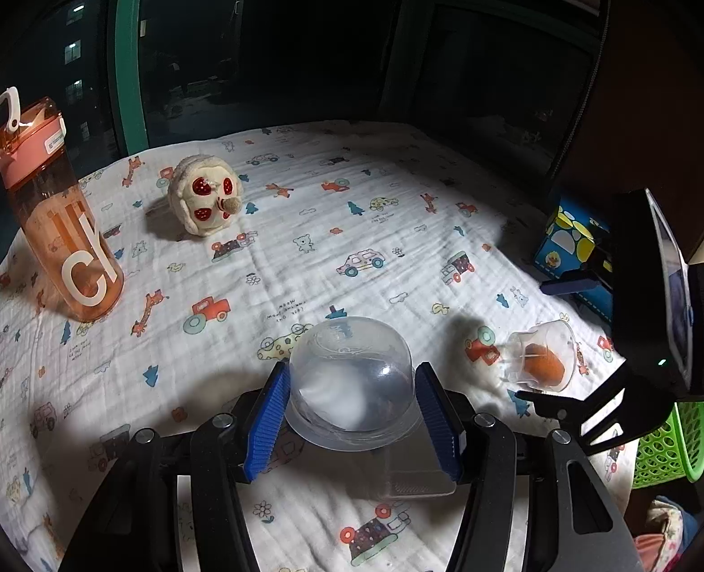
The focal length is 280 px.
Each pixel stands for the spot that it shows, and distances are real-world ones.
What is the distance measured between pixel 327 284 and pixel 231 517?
0.22 m

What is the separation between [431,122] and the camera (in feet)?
2.03

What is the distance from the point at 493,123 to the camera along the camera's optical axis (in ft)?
1.66

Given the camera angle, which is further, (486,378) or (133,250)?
(133,250)

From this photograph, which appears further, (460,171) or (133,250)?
(460,171)

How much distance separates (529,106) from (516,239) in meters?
0.36

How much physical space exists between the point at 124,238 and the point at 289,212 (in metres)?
0.22

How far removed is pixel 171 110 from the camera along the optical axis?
307mm

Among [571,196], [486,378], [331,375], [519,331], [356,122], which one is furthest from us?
[356,122]

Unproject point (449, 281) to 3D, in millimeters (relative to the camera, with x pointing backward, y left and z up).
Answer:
(-276, -101, 6)

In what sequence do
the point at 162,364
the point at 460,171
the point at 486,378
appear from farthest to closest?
1. the point at 460,171
2. the point at 486,378
3. the point at 162,364

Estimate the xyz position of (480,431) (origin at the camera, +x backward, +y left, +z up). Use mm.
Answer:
(-68, -39, -43)

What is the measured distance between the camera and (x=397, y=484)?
0.411 feet

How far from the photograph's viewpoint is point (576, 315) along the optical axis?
0.27m

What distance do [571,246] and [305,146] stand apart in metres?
0.45

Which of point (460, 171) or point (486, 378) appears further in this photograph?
point (460, 171)

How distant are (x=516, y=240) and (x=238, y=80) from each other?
52.4 centimetres

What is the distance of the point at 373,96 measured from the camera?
58.0cm

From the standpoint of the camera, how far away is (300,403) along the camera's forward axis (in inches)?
3.98

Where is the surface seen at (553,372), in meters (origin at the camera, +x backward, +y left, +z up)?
(-0.187, -0.177, -0.074)

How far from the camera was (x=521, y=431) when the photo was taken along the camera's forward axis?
6.85 inches

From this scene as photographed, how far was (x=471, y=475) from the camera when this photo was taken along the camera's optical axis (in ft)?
0.19

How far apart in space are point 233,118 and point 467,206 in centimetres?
43.3
